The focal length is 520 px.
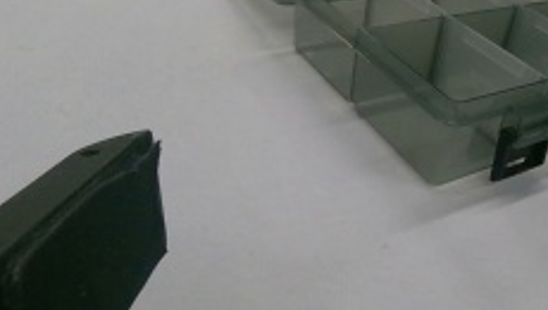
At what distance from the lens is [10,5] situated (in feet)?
1.037

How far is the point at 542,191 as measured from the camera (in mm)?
200

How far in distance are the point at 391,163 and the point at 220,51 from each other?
0.392ft

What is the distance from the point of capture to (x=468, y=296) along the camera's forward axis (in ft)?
0.532

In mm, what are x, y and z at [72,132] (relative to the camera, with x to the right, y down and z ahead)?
(-80, -9, 226)

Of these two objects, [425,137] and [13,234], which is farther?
[425,137]

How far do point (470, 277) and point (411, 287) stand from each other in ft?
0.071

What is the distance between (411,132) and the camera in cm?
20.2

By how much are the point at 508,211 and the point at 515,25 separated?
11.2 cm

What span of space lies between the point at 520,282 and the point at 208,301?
102 mm

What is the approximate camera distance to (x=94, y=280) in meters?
0.079

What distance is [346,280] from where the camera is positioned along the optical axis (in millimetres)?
168

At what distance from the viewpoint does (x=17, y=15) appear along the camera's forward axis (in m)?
0.306

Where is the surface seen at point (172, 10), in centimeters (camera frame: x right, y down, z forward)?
(-5.9, -8.6, 32.0)

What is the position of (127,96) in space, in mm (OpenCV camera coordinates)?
(-65, -27, 248)

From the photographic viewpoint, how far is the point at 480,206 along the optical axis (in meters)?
0.194

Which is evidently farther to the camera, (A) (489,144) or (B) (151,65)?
(B) (151,65)

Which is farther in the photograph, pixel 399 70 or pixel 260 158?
pixel 260 158

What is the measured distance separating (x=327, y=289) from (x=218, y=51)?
0.160 meters

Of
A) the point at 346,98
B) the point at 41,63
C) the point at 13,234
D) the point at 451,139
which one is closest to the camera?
the point at 13,234

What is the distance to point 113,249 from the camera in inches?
3.27

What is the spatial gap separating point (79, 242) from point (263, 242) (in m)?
0.110

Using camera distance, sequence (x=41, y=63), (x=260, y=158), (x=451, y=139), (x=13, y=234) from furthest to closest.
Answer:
(x=41, y=63)
(x=260, y=158)
(x=451, y=139)
(x=13, y=234)
